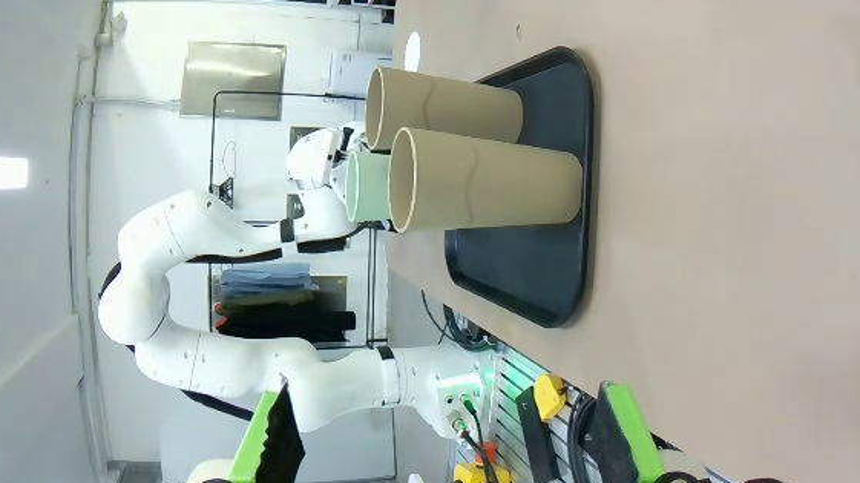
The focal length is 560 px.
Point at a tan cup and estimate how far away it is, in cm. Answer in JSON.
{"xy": [402, 98], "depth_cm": 55.2}
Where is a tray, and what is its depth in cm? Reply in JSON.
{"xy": [528, 269], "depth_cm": 57.6}
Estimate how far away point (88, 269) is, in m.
3.85
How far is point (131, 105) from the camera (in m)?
3.91
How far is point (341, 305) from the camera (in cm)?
435.3
